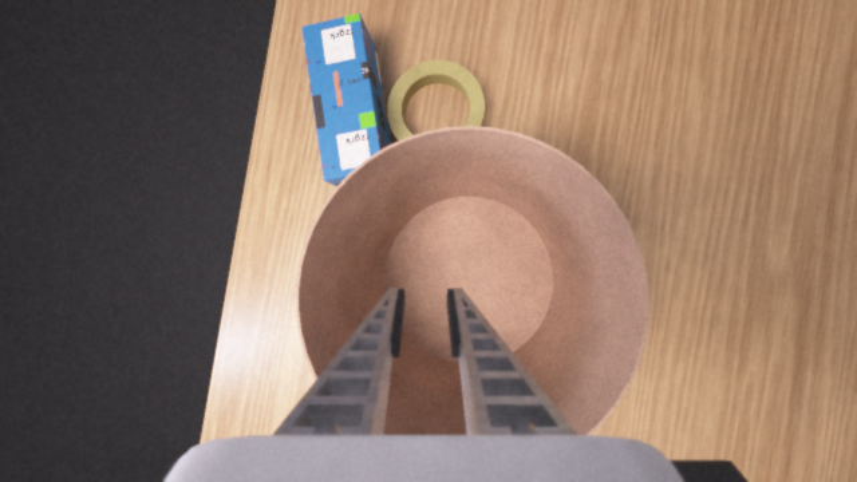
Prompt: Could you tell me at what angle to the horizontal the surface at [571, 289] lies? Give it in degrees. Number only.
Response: 80

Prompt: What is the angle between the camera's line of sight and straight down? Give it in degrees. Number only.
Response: 7

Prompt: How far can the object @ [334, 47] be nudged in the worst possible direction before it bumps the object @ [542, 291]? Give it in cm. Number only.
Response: 3.0

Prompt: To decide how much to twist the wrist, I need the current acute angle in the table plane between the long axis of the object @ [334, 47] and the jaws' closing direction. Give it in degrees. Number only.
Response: 81

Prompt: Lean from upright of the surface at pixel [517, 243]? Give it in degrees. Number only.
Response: 90

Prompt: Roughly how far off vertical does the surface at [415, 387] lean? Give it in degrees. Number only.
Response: 7

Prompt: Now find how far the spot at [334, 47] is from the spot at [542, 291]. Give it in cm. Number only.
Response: 34.0

